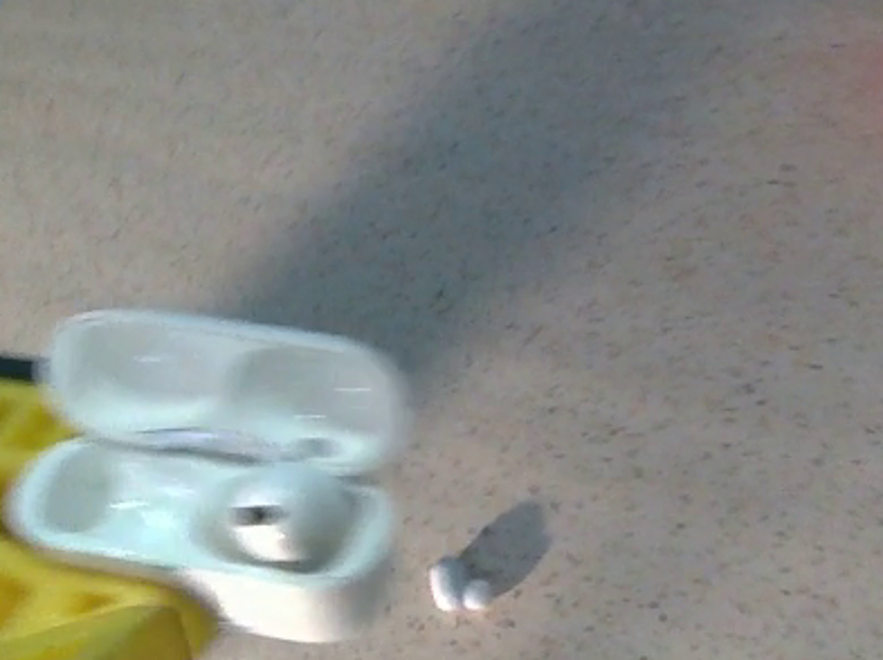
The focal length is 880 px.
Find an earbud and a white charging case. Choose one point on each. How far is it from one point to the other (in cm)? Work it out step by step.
Earbud: pixel (293, 512), depth ≈ 12.9 cm
White charging case: pixel (106, 506), depth ≈ 13.8 cm
Offset in the image plane ≈ 3.3 cm
Depth offset = 13.8 - 12.9 = 0.9 cm
Straight-line distance = √(offset in the image plane² + depth offset²) = √(3.3² + 0.9²) = 3.4 cm
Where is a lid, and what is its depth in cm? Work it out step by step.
Location: (126, 373)
Opposite edges: (42, 361), (406, 415)
Apparent size = √((406 - 42)² + (415 - 361)²) = 368 px
Physical size ≈ 6.1 cm
Distance from the camera = focal length × physical size / apparent size = 880 × 6.1 / 368 = 14.6 cm
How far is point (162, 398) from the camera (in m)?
0.14
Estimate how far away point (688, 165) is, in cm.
41.0
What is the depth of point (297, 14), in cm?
53.7
